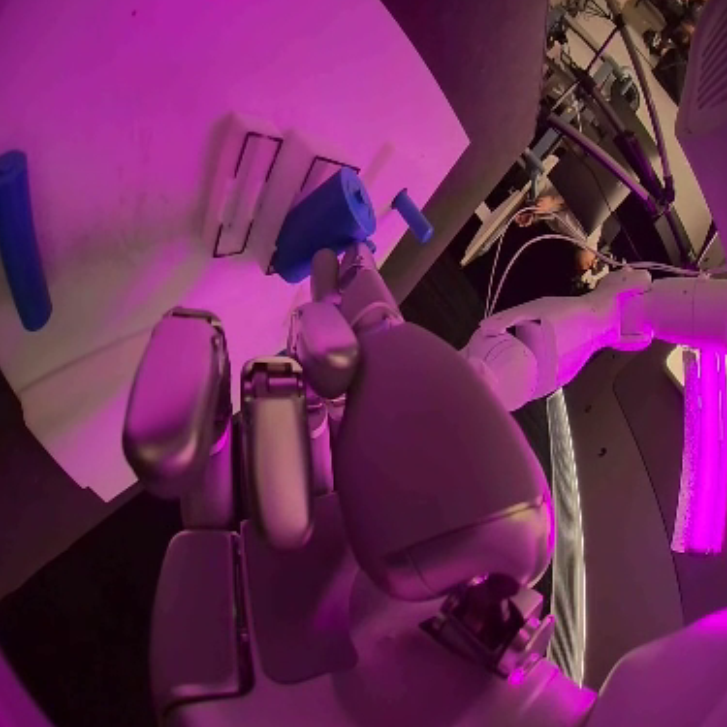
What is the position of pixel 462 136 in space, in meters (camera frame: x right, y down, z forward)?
(0.108, -0.197, 0.227)

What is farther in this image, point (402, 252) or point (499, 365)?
point (402, 252)

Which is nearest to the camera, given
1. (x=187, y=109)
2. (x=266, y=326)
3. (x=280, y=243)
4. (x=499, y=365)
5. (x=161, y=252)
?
(x=187, y=109)

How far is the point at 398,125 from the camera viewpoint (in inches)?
5.86

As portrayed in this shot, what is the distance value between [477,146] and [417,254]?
0.23m

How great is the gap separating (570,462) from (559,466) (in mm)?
141

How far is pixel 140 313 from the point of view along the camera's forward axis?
10.9 centimetres

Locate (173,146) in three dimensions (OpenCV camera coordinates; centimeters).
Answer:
(-7.1, -6.2, 6.7)

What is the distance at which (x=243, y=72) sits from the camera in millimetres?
65

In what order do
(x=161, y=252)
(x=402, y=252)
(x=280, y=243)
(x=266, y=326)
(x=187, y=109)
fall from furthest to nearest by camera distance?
(x=402, y=252) → (x=266, y=326) → (x=280, y=243) → (x=161, y=252) → (x=187, y=109)

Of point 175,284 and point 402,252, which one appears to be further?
point 402,252

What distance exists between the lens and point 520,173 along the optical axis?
3.929ft

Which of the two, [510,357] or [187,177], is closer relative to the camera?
[187,177]

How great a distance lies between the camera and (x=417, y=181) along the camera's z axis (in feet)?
0.76

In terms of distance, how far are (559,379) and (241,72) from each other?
0.42m

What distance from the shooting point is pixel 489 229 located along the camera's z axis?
138.4 cm

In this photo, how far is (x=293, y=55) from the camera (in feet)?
0.23

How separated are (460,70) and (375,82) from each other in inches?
3.77

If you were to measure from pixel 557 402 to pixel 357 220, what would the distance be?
3525 mm

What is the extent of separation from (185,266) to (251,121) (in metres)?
0.07

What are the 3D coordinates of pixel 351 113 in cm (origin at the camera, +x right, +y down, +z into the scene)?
(-0.7, -10.9, 11.6)

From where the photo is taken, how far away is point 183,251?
0.11 m

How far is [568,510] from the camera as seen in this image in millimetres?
1742
